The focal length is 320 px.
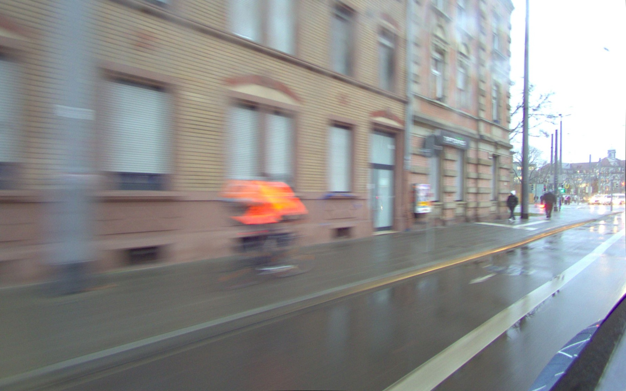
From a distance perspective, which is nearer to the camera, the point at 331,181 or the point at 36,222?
the point at 36,222

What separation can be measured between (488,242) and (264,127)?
24.3 ft

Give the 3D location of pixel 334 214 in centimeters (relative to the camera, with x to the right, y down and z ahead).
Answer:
(71, 62, 906)

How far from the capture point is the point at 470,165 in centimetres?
1510

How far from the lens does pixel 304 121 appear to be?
832cm

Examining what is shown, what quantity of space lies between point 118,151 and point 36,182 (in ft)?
4.16

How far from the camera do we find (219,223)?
22.4 feet

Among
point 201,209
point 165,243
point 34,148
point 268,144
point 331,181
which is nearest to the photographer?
point 34,148

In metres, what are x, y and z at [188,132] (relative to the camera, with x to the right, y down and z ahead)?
(-2.37, -1.12, 6.36)

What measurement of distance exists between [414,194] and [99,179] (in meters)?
9.60

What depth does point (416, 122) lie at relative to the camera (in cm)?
1191

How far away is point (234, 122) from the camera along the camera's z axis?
7.22 m

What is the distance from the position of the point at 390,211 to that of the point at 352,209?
2394 mm

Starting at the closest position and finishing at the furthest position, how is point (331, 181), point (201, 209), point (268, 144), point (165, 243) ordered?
point (165, 243)
point (201, 209)
point (268, 144)
point (331, 181)

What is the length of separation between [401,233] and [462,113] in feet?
23.0

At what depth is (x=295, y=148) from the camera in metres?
8.24

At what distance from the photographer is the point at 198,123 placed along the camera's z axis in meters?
6.50

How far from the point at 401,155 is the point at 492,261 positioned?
9.77m

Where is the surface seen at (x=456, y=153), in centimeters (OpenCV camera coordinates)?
(636, -157, 1392)

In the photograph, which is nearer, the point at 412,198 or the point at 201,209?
the point at 201,209

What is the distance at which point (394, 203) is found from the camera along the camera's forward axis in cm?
1146

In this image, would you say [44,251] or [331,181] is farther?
[331,181]

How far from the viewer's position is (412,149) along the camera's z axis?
1168 centimetres
